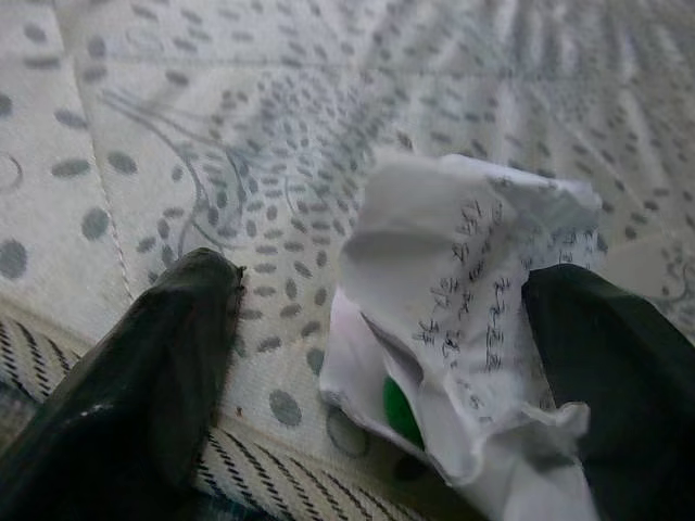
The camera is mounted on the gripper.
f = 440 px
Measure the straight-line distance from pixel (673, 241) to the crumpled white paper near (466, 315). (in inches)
5.4 inches

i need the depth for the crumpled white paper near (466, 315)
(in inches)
3.5 inches

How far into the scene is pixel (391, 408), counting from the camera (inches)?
3.1 inches

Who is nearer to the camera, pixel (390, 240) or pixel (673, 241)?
Pixel (390, 240)

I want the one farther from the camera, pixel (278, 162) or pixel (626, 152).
Pixel (626, 152)

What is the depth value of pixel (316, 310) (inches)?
4.2 inches

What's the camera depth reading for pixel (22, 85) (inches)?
4.5 inches

